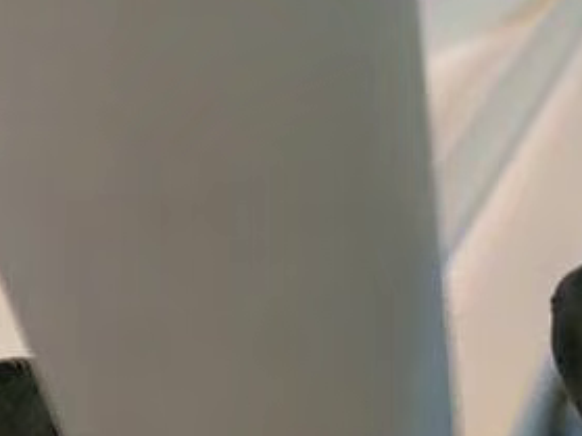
Query: Q: distance between pixel (x=5, y=136) and pixel (x=119, y=328)? Use cm.
Result: About 1.8 centimeters.
Query: Measure pixel (x=71, y=349) to pixel (x=393, y=155), straight line. Use cm.
Result: About 3.2 centimeters.
Query: So how far away from us is pixel (x=393, y=155) in this picture? Use cm.
Result: About 7.2 centimeters.
Query: What distance separates pixel (x=119, y=328) from the camera? Use cm.
Result: About 6.9 centimeters.
Query: In three-dimensional space, how far apart are pixel (x=176, y=341) and pixel (x=92, y=376)? Use cm.
Result: About 1.0 centimeters.
Query: Give me the range from the camera to pixel (x=5, y=136). Use cm.
Result: About 6.3 centimeters.
Query: How much distance separates the camera from pixel (x=176, y=341)? Use cm.
Result: About 6.9 centimeters.
Query: How far does pixel (x=71, y=349) lie from the point of view of this shot? Use cm.
Result: About 7.1 centimeters.
